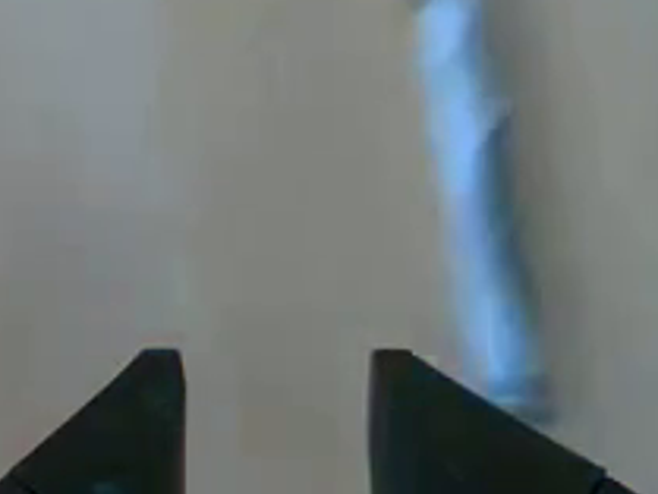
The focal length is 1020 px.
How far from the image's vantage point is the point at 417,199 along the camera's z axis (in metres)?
0.144

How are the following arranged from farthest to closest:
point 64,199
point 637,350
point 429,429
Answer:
point 637,350 → point 64,199 → point 429,429

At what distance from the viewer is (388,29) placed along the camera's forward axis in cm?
14.4

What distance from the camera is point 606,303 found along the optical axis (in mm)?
151

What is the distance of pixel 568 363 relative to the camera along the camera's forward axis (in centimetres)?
14.9

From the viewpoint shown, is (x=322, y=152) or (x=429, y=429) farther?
(x=322, y=152)

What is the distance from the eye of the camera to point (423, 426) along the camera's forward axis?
8.6cm

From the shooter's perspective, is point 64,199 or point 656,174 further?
point 656,174

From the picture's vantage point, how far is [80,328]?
131 millimetres

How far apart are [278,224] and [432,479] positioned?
2.40 inches

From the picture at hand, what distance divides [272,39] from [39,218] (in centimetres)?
4.0

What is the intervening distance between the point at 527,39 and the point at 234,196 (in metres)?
0.048

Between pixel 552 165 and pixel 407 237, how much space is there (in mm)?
24

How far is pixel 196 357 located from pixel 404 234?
3.3 centimetres

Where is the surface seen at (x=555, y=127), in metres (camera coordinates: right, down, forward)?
(0.032, -0.017, 0.150)

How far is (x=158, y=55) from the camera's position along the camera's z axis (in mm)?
136

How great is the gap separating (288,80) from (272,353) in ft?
0.123

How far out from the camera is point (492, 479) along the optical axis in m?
0.077

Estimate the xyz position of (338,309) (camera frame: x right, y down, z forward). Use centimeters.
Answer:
(0.1, 0.8, 14.0)

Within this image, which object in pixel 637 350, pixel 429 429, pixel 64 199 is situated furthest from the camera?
pixel 637 350

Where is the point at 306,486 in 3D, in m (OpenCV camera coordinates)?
(-0.003, 0.032, 0.138)

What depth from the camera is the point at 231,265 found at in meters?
0.137
